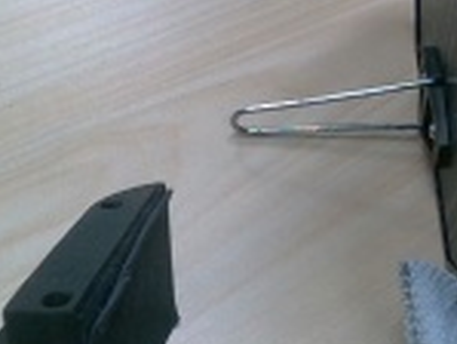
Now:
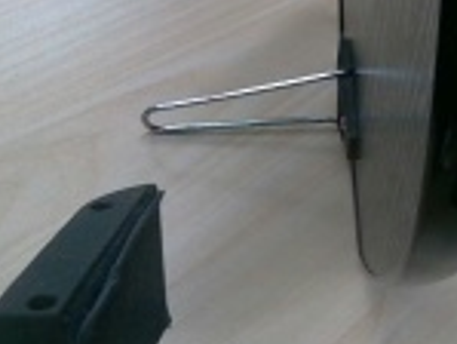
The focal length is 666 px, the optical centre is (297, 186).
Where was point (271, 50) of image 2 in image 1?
[349, 54]
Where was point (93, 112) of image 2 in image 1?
[177, 103]
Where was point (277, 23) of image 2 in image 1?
[355, 27]
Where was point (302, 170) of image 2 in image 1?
[377, 174]
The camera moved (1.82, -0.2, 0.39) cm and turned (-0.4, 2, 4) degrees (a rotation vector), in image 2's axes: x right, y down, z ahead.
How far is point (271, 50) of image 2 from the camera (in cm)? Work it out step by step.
Same point in image 1: (349, 54)
Lens distortion: small
With the camera's turn undone = (349, 54) rotated by (0.4, -2, -4) degrees = (316, 47)
Parallax in x = 316 - 271 = 45 px
Pixels from centre = 316 - 297 = 19 px
Depth = (focal length · move right - pixels from centre · move ahead) / parallax = (666 · 1.82 - 19 · 0.39) / 45 = (1212.12 - 7.41) / 45 = 1204.71 / 45 = 26.8 cm
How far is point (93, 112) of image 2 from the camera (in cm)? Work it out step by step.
Same point in image 1: (177, 103)
Lens distortion: small
With the camera's turn undone = (177, 103) rotated by (0.4, -2, -4) degrees = (147, 107)
Parallax in x = 147 - 93 = 54 px
Pixels from centre = 147 - 297 = -150 px
Depth = (focal length · move right - pixels from centre · move ahead) / parallax = (666 · 1.82 - (-150) · 0.39) / 54 = (1212.12 - (-58.5)) / 54 = 1270.62 / 54 = 23.5 cm
